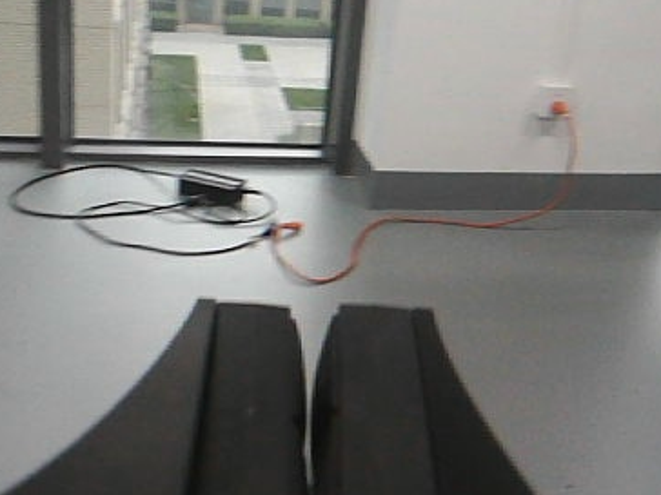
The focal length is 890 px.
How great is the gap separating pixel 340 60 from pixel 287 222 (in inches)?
19.42

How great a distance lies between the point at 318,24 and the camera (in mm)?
2415

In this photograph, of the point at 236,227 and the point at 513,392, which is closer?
the point at 513,392

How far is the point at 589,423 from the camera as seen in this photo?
1.593 m

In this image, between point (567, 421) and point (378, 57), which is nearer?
point (567, 421)

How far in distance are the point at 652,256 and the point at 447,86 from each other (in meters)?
0.642

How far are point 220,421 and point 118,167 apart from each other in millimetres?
2381

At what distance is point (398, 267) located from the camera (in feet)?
6.699

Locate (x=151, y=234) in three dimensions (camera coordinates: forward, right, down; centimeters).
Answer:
(207.3, -41.7, -3.0)

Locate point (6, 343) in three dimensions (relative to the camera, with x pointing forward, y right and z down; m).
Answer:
(1.645, -0.597, 0.177)

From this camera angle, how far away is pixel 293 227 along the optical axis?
2.165 metres

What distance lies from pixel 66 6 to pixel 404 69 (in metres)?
0.892

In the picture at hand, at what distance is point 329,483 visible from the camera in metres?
0.095

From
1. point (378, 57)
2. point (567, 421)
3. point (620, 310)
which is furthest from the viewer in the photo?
point (378, 57)

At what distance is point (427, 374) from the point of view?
0.377 ft

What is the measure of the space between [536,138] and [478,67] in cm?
25.6

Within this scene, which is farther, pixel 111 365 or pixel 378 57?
pixel 378 57

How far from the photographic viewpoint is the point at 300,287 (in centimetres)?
191.9

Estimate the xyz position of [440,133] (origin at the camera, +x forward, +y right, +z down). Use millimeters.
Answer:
(2292, 285, -296)

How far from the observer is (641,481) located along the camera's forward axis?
1.473 metres

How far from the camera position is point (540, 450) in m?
1.520

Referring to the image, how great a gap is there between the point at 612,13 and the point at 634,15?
0.058 meters

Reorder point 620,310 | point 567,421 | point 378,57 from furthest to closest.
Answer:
1. point 378,57
2. point 620,310
3. point 567,421
